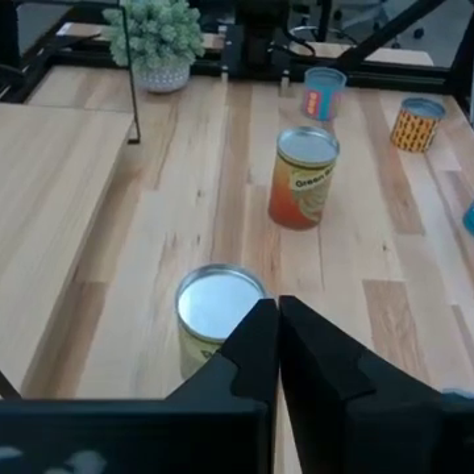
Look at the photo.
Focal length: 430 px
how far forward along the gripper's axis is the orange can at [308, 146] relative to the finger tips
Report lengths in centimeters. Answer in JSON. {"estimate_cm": 36.2}
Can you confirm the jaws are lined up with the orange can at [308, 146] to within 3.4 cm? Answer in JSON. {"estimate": false}
